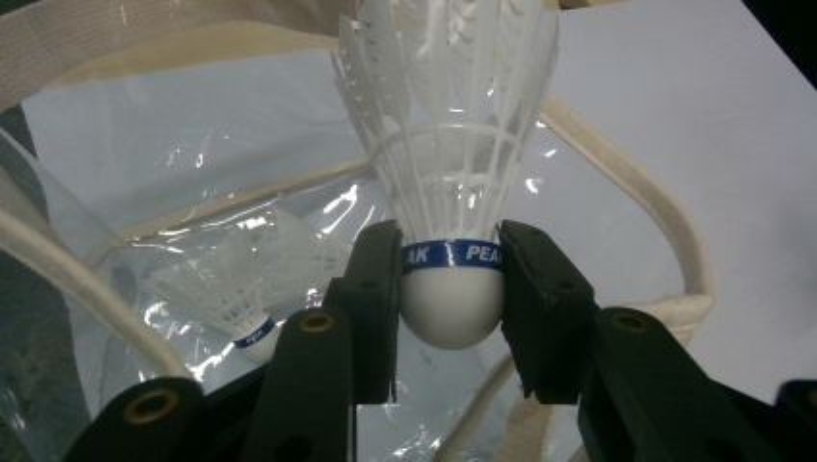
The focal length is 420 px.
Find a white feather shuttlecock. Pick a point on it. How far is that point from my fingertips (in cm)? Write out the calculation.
Where the fingertips would meet: pixel (444, 258), depth ~ 11.4 cm
White feather shuttlecock: pixel (274, 258), depth ~ 28.5 cm
Ahead = object depth - fingertip depth = 28.5 - 11.4 = 17.1 cm
Right of the fingertips ~ -10.1 cm
Down from the fingertips ~ 1.1 cm
Straight-line distance = sqrt(ahead**2 + right**2 + down**2) = sqrt(17.1**2 + (-10.1)**2 + 1.1**2) = 19.9 cm
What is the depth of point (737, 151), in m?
0.449
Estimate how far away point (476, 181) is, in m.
0.081
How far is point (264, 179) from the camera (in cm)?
31.1
